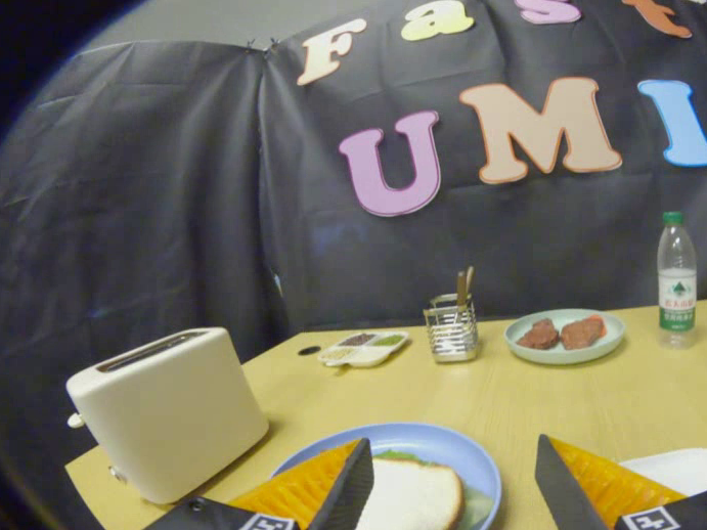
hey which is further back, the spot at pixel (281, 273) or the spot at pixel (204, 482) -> The spot at pixel (281, 273).
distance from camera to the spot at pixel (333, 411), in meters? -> 0.447 meters.
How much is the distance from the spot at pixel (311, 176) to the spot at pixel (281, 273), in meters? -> 0.382 meters.
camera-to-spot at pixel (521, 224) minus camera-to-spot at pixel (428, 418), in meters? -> 0.421 meters.
